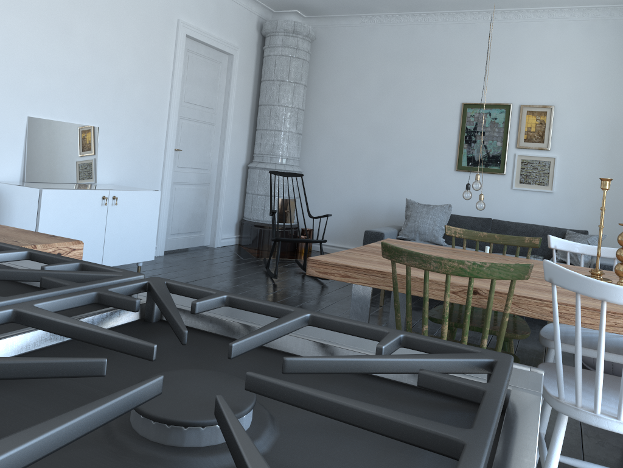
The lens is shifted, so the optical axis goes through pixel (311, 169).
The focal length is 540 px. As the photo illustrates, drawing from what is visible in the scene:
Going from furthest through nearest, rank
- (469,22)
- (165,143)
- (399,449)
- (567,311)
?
(469,22)
(165,143)
(567,311)
(399,449)

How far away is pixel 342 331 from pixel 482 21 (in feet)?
21.4

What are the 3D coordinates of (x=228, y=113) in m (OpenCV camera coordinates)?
(-1.01, -0.69, 6.51)

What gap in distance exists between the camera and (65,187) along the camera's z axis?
647 centimetres

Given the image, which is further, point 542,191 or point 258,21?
point 258,21

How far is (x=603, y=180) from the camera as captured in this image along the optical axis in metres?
2.11

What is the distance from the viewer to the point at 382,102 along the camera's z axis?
22.4ft

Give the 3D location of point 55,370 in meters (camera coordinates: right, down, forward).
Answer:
(-0.14, 0.11, 0.29)

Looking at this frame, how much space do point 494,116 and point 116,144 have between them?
4.15 m

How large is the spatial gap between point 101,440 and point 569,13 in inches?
262

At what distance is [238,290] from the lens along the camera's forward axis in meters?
4.41

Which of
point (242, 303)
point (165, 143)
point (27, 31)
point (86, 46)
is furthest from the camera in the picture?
point (165, 143)

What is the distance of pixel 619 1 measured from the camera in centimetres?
555

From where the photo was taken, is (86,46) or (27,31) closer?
(27,31)

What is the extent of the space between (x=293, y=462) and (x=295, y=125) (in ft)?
21.7

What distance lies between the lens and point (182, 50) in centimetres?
564

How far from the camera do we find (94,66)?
466 centimetres

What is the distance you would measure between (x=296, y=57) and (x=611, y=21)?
11.7 ft

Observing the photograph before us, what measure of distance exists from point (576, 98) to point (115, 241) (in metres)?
4.95

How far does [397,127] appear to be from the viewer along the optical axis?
6.72 meters

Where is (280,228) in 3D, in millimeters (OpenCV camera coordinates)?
(-392, 726, 6695)

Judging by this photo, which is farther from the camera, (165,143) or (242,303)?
(165,143)

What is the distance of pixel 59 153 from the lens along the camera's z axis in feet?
14.3
